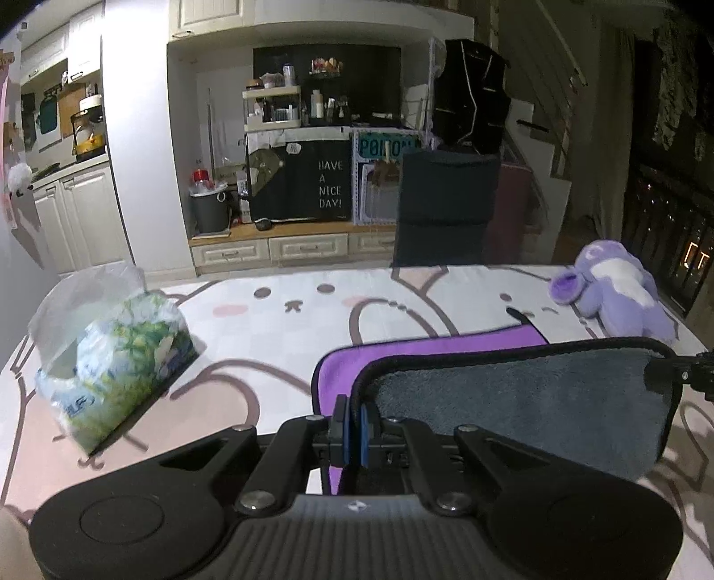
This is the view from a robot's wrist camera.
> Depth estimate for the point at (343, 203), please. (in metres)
It's roughly 1.911 metres from the lens.
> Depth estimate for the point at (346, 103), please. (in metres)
It's roughly 1.590 metres from the lens.
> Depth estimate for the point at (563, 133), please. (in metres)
It's roughly 1.659 metres from the lens.
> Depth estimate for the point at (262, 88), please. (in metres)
It's roughly 1.470 metres from the lens.
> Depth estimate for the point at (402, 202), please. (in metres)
It's roughly 1.030 metres from the lens.
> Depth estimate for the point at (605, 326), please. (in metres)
It's roughly 0.374 metres from the lens.
